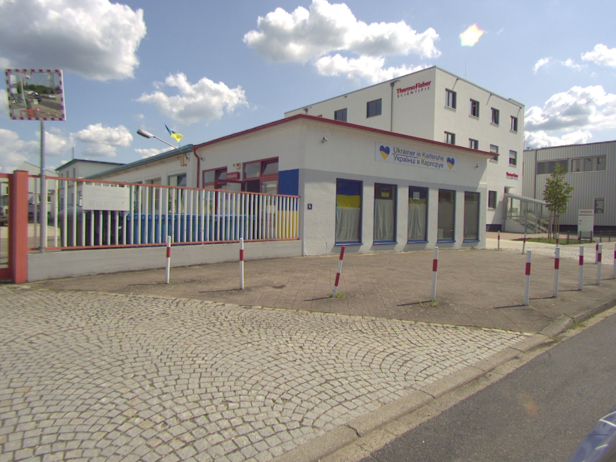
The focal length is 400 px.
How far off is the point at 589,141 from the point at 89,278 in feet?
183

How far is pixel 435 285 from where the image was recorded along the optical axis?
8372 millimetres

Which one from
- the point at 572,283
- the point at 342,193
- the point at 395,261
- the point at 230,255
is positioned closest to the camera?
the point at 572,283

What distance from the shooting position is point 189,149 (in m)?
19.3

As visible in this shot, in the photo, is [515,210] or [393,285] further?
[515,210]

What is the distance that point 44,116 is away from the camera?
285 inches

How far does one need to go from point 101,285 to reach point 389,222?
37.3ft

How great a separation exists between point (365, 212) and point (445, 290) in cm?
749

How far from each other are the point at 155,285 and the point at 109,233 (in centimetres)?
200

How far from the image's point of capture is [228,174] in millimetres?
16864

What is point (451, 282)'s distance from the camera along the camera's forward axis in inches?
346

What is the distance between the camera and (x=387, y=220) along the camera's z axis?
15.9m

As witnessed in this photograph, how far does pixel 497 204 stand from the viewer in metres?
41.4

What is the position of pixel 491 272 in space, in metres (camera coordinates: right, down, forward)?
(4.77, 1.05, 10.56)

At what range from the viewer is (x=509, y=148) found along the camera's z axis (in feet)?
139

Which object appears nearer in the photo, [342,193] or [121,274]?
[121,274]

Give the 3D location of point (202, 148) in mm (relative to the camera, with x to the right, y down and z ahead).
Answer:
(-5068, -3814, 18905)

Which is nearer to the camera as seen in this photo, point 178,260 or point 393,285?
point 393,285

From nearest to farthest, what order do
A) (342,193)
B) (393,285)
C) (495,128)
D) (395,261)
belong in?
(393,285), (395,261), (342,193), (495,128)

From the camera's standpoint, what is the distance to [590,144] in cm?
4774

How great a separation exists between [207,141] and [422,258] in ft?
34.4

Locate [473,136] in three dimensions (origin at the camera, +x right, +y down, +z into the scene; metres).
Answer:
(15.44, -8.49, 37.53)

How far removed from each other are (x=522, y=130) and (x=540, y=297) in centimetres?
4322
